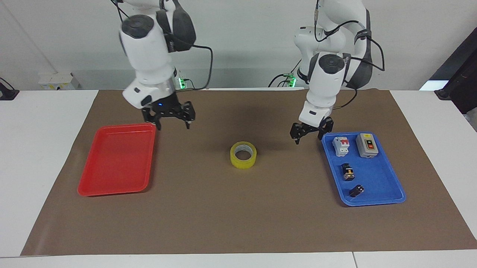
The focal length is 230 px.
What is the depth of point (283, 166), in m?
0.978
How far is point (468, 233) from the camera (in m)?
0.841
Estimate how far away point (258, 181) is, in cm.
93.7
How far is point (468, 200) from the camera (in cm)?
91.6
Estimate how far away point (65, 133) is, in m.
1.056
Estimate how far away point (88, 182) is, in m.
0.909
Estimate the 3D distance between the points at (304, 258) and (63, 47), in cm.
204.8
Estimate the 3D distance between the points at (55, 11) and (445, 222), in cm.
232.7
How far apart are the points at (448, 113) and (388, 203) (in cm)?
70.4
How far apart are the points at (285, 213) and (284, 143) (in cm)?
32.0
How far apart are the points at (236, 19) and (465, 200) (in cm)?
154.0
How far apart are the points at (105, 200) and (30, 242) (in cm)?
25.3
